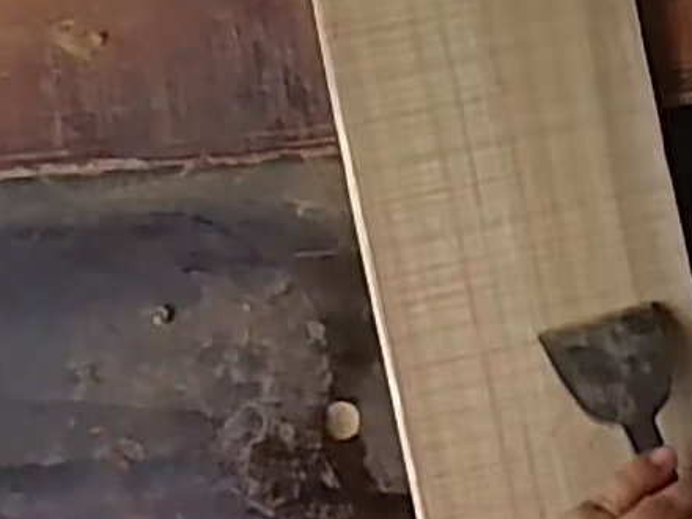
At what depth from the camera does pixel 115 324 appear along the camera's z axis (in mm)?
529

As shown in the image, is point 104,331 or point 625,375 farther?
point 104,331

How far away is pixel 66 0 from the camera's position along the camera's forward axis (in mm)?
509

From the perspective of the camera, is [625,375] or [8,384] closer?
[625,375]

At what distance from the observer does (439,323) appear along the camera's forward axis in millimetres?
496

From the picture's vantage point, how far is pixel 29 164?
511 millimetres

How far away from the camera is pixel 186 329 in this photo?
1.729ft

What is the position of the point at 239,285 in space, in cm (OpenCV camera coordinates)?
(-5.0, 1.2, 52.9)

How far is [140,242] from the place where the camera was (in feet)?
1.732

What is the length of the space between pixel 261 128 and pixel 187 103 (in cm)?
3.6

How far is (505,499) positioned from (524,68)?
7.64 inches

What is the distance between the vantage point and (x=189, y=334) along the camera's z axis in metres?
0.527

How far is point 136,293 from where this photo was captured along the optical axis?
1.733 feet

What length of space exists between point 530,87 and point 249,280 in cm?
16.2

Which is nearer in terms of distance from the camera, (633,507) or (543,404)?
(633,507)

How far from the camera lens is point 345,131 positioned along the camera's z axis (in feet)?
1.631

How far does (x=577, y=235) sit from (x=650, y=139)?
0.183 ft

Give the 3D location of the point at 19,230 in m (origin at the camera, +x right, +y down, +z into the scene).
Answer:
(-0.152, -0.014, 0.526)

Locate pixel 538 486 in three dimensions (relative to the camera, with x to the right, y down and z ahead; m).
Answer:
(0.086, 0.101, 0.496)

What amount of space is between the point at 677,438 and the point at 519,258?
107mm

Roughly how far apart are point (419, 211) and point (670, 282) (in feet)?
0.393
